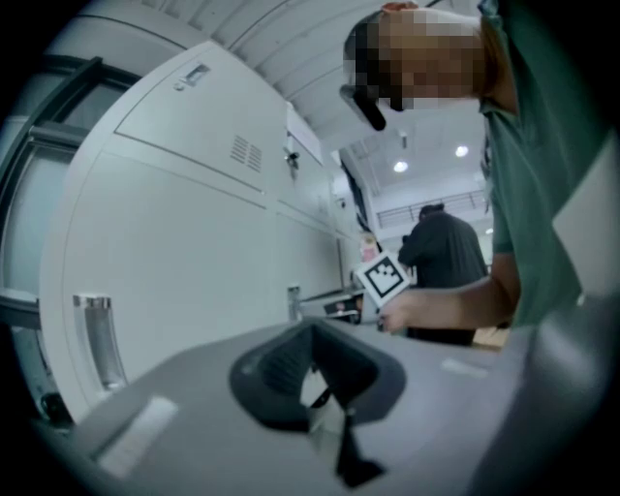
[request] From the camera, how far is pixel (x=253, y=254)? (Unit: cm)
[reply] 22.3
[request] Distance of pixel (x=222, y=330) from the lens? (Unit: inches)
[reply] 6.1
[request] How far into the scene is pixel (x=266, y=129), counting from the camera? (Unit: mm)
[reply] 294
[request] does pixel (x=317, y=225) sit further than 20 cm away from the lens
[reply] Yes
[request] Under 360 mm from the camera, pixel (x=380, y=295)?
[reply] Yes
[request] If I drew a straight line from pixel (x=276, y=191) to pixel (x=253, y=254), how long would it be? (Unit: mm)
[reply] 150
